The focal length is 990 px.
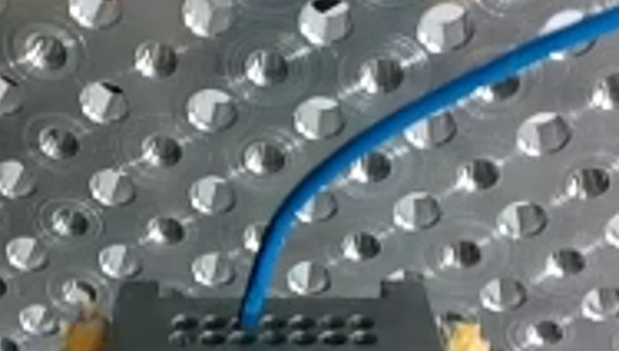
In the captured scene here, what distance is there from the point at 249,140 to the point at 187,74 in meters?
0.018

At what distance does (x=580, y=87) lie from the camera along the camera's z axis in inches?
6.95

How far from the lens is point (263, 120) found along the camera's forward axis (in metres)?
0.185

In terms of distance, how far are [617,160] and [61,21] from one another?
0.103 metres

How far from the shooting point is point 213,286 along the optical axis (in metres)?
0.211

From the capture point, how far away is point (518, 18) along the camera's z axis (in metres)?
0.169

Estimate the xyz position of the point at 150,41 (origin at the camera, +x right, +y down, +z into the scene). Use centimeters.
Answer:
(-2.8, -2.4, 17.6)

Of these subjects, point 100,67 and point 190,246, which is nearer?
point 100,67

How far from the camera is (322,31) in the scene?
17.3 centimetres

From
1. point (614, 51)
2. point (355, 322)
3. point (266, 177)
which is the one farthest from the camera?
point (266, 177)

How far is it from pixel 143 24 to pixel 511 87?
65 millimetres

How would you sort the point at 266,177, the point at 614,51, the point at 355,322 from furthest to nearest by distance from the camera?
the point at 266,177 > the point at 614,51 > the point at 355,322

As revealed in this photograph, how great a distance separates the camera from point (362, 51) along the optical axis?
0.574ft

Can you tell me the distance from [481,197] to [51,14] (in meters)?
0.086

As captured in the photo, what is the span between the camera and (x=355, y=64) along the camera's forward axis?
0.176 m

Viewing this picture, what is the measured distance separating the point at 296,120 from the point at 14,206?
6.2 cm

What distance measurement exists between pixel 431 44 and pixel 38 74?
2.81 inches

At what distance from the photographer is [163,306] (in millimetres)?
127

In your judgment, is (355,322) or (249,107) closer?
(355,322)

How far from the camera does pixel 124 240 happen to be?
0.670 ft

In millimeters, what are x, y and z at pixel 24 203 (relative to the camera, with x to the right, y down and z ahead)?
(-58, 6, 200)

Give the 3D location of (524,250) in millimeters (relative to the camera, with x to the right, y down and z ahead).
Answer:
(42, 15, 199)
